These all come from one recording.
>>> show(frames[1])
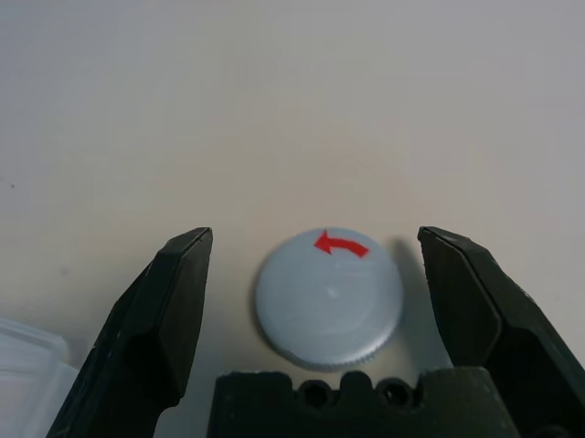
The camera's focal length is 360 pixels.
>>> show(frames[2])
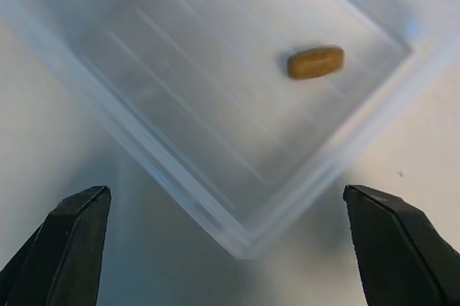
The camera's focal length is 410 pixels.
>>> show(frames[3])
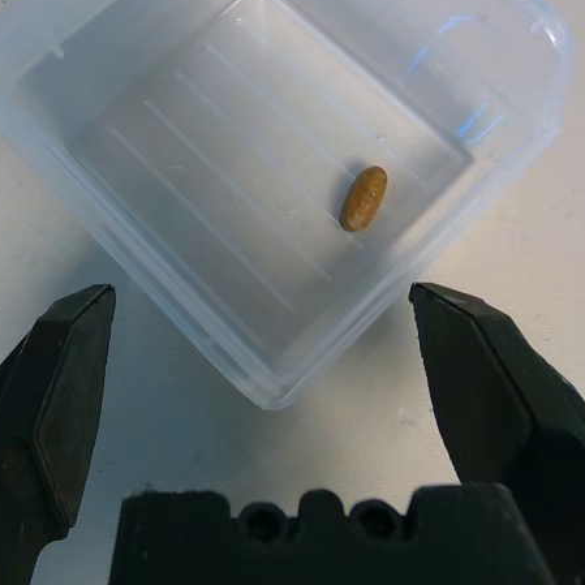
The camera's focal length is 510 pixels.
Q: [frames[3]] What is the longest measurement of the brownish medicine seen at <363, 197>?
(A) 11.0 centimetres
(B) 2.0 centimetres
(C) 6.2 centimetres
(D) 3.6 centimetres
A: B
